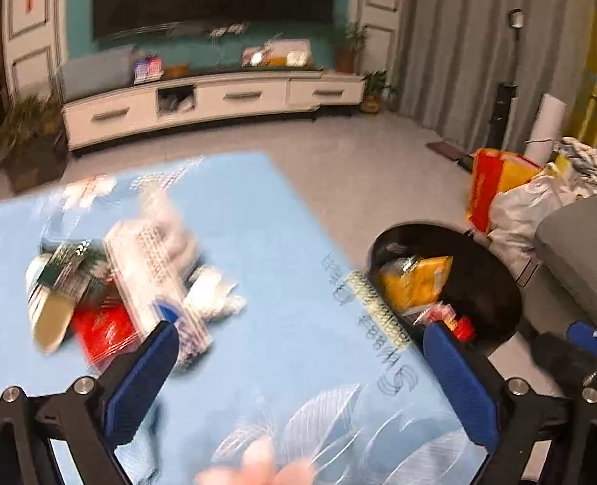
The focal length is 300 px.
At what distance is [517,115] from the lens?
1.43 meters

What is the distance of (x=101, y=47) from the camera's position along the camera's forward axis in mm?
1307

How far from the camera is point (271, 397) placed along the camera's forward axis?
0.23 meters

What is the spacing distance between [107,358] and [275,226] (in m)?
0.27

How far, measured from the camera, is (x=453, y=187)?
146.5 centimetres

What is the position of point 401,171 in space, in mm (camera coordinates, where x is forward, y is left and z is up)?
(1535, -556, 385)

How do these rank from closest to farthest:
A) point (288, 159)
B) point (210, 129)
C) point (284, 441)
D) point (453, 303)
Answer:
point (284, 441)
point (453, 303)
point (288, 159)
point (210, 129)

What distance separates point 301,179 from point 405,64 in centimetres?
177.6

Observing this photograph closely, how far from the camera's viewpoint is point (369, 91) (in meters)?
2.25

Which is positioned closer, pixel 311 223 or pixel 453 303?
pixel 311 223

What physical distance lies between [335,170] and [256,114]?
0.76 meters

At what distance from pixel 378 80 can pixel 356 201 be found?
1590 millimetres

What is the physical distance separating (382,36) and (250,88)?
4.340 feet

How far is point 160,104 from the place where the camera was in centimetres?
155.0

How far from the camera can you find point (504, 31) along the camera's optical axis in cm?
126.2

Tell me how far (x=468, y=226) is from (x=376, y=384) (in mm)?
1182

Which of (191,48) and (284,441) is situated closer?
(284,441)

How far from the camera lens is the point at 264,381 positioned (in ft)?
0.79

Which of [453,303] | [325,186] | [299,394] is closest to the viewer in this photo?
[299,394]

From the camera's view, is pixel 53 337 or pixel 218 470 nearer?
pixel 218 470

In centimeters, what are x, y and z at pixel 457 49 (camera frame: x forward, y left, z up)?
(169.0, -120.5, 145.5)

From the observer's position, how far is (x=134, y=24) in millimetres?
1282

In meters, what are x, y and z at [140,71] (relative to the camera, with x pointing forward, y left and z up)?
(1.389, 0.937, 1.007)
